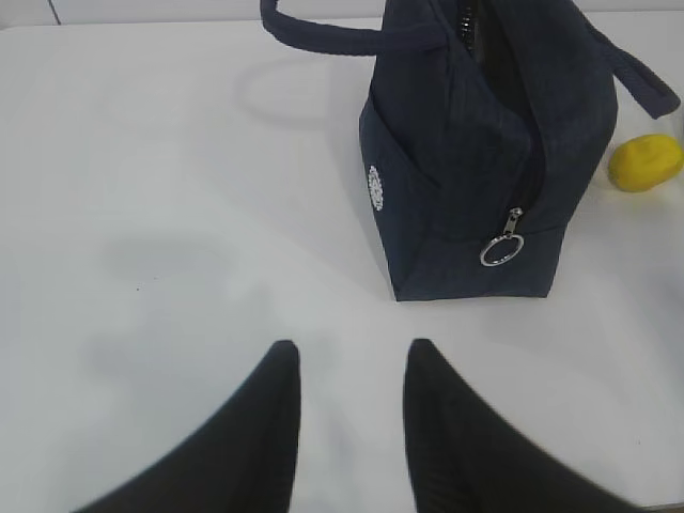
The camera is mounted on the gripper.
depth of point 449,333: 41 cm
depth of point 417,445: 10 cm
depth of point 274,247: 45 cm
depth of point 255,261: 44 cm
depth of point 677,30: 66 cm
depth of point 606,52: 32 cm
